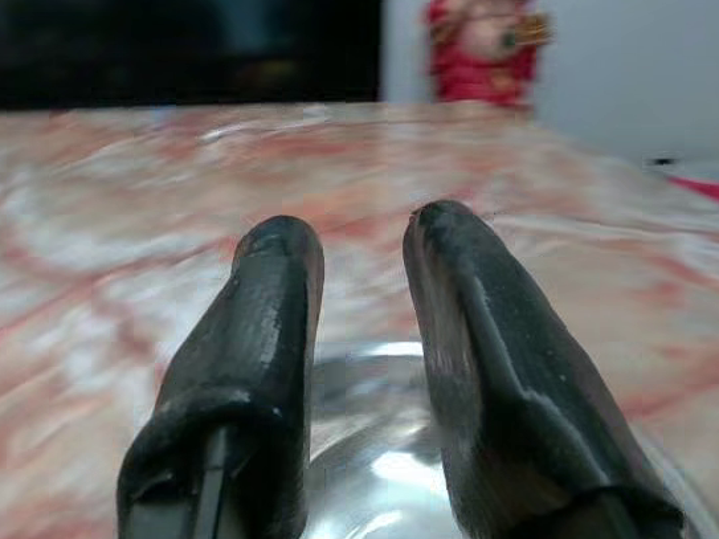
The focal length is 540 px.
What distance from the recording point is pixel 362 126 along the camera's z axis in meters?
0.842

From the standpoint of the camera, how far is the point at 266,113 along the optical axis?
869 millimetres

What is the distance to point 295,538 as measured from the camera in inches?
3.27

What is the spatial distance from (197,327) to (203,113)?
850 millimetres

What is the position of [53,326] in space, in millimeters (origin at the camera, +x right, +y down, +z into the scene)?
(-178, 33, 303)

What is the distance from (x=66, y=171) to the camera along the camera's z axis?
1.799ft

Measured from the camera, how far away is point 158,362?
27.9cm

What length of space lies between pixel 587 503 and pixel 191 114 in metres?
0.871

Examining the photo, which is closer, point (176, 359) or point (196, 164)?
point (176, 359)

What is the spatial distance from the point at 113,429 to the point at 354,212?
294mm

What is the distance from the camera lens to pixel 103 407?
0.247m

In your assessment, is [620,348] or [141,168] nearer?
[620,348]

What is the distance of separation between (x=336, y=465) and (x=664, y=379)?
0.613 ft

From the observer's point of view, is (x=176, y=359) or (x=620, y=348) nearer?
(x=176, y=359)

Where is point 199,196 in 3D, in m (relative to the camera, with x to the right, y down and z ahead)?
(-0.151, -0.068, 0.499)

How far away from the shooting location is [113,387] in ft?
0.854

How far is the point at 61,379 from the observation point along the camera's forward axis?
26.3cm

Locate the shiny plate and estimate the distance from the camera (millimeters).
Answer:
[364, 450], 215 millimeters
